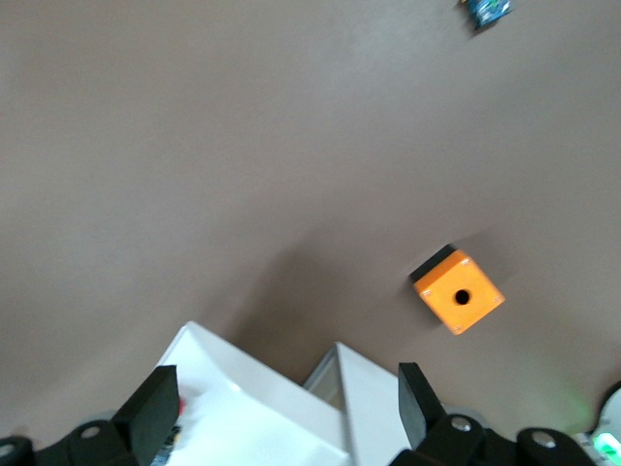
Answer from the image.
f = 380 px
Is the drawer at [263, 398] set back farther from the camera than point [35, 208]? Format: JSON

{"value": false}

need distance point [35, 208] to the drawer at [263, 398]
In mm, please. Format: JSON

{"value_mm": 409}

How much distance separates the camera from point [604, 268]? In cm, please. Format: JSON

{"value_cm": 51.3}

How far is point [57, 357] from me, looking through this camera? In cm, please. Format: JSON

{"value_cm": 55.7}

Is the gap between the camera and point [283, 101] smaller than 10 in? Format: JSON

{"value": false}

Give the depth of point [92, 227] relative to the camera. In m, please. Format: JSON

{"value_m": 0.507}

